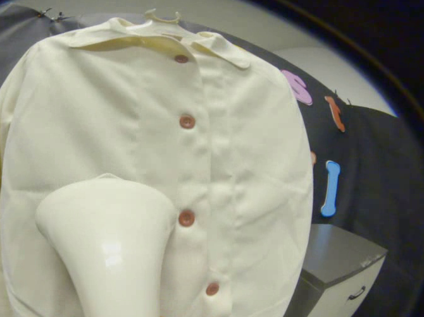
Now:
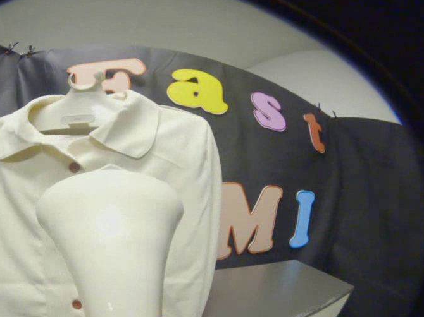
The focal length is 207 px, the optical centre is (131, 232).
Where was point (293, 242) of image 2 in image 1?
[323, 210]
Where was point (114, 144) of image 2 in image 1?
[219, 52]
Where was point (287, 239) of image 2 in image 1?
[319, 206]
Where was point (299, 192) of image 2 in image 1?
[328, 162]
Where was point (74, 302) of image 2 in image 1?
[185, 217]
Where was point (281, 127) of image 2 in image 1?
[309, 101]
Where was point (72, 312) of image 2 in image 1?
[180, 235]
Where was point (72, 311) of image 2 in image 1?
[180, 232]
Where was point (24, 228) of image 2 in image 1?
[115, 107]
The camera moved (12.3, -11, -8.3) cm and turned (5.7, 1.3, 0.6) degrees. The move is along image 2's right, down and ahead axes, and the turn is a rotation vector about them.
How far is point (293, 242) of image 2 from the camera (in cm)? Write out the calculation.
In image 1: (323, 210)
Lens distortion: too large to triangulate
Depth: about 75.3 cm
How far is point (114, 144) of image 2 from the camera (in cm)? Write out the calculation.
In image 1: (219, 52)
Lens distortion: too large to triangulate
Depth: about 24.2 cm
